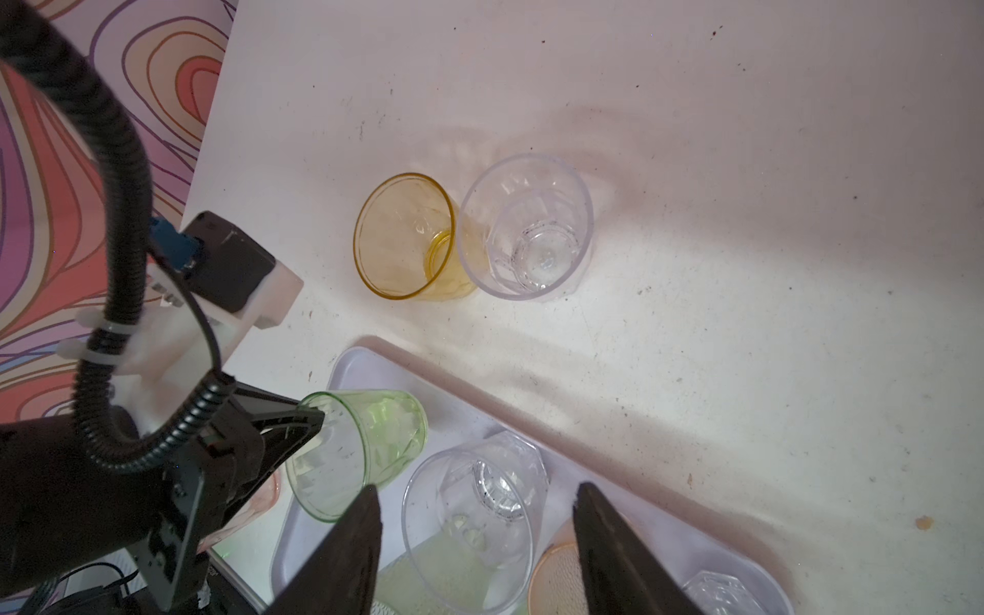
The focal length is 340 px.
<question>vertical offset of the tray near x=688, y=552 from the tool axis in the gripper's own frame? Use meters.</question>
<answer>0.151 meters down</answer>
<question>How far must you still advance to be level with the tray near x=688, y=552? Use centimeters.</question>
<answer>about 7.6 centimeters</answer>
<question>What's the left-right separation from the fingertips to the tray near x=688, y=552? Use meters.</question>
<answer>0.141 meters to the right</answer>
